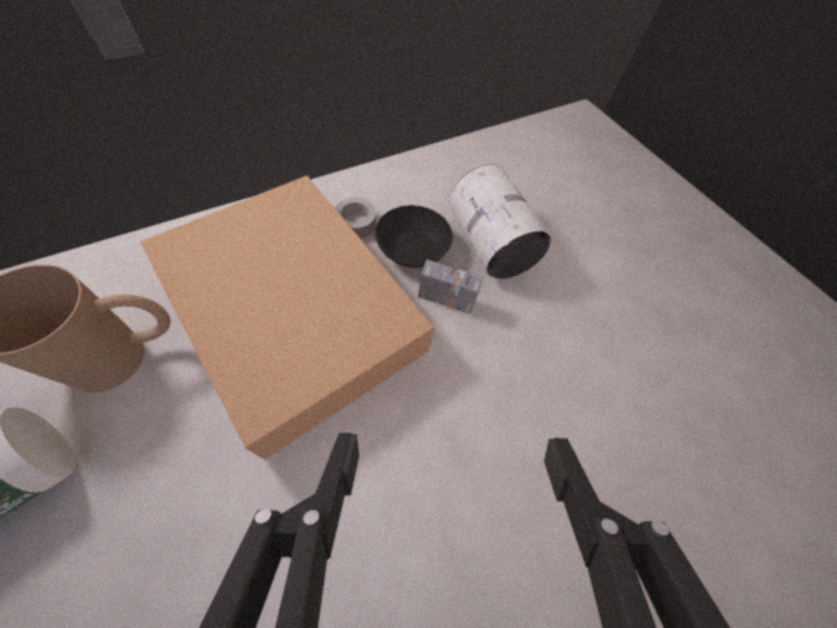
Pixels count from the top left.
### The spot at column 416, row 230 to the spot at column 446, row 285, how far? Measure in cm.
~11.1 cm

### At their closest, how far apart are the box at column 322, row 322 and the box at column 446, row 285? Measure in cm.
~2.9 cm

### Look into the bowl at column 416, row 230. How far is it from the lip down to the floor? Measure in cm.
~2.5 cm

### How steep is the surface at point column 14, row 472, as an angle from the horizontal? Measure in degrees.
~50 degrees

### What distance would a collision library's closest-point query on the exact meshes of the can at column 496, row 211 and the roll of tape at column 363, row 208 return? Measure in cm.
~8.7 cm

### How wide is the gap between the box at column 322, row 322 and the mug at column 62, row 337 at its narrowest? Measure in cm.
~0.6 cm

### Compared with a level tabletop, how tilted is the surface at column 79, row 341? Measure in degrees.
~87 degrees

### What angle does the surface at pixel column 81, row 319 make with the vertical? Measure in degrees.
~2 degrees

